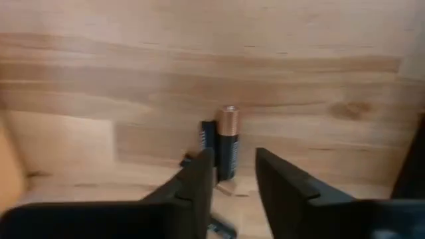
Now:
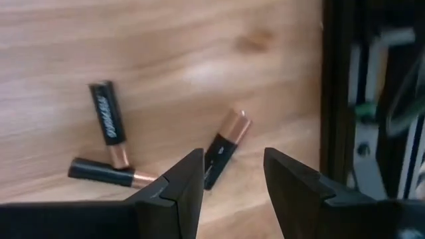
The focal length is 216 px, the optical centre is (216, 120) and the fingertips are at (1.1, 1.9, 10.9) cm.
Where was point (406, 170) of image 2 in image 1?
out of view
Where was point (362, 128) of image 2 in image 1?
out of view
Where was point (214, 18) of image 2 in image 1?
[322, 84]
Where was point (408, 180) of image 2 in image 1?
out of view
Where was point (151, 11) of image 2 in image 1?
[275, 70]
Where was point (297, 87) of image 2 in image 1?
[378, 157]
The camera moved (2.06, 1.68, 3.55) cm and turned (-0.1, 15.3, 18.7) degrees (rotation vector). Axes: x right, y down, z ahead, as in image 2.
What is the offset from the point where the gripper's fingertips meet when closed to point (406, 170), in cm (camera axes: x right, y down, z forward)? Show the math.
In image 1: out of view, so can't triangulate
Depth by eye ≈ 15.8 cm
Right of the camera ≈ 14.1 cm
Down from the camera ≈ 3.8 cm
Offset = (right, down, depth) - fingertips = (14.1, 3.8, 15.8) - (1.1, 1.9, 10.9) = (13.0, 1.9, 4.9) cm
Between the fingers? no
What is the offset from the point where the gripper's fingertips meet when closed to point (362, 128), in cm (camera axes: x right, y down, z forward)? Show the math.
In image 1: out of view, so can't triangulate
Depth by eye ≈ 13.7 cm
Right of the camera = (x - centre x) * depth / focal length = (362 - 216) * 13.7 / 216 = 9.3 cm
Down from the camera = (y - centre y) * depth / focal length = (128 - 120) * 13.7 / 216 = 0.5 cm
Offset = (right, down, depth) - fingertips = (9.3, 0.5, 13.7) - (1.1, 1.9, 10.9) = (8.2, -1.4, 2.8) cm
Between the fingers? no
